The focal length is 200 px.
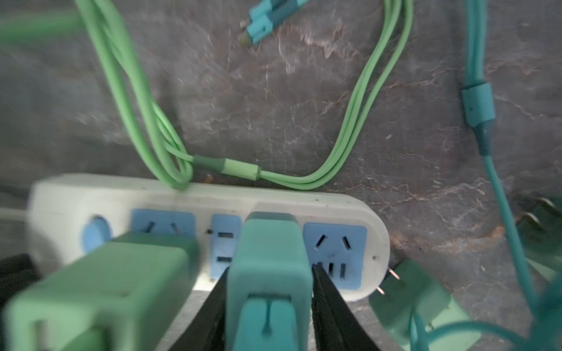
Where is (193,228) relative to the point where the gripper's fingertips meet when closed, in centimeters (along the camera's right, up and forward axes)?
(-4.2, 2.1, 0.8)

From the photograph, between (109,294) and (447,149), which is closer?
(109,294)

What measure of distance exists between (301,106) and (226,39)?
0.059 metres

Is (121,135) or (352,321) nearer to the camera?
(352,321)

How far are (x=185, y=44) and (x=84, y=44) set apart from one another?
6.2 cm

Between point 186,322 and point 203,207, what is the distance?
0.096 m

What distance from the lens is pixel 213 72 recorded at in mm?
122

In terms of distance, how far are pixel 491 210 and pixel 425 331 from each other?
9.0 cm

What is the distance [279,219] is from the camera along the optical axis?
0.096 meters

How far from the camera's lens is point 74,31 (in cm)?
11.9

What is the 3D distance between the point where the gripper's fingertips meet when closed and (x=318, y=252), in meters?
0.027

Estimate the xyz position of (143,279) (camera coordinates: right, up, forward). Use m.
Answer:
(-0.048, -0.038, 0.071)

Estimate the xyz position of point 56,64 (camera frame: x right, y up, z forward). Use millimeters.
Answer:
(-136, 60, 121)

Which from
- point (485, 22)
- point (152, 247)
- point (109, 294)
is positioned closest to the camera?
point (109, 294)

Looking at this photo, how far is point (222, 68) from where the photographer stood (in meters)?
0.122

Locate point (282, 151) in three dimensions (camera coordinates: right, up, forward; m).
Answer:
(0.004, 0.010, 0.127)

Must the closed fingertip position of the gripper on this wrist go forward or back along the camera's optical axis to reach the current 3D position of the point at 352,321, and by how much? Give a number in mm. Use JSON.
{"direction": "back", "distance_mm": 30}

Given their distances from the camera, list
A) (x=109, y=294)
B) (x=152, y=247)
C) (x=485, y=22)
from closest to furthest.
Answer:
(x=109, y=294) < (x=152, y=247) < (x=485, y=22)

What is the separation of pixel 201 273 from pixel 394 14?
0.578 feet

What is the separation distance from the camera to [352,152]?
0.127 meters

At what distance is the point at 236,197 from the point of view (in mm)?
102

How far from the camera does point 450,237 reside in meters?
0.134

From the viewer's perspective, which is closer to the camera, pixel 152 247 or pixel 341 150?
pixel 152 247

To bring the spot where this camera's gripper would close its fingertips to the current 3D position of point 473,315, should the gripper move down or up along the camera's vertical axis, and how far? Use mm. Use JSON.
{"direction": "down", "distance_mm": 48}

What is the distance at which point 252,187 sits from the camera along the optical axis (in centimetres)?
13.0

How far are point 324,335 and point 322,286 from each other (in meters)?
0.015

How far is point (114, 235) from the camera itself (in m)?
0.103
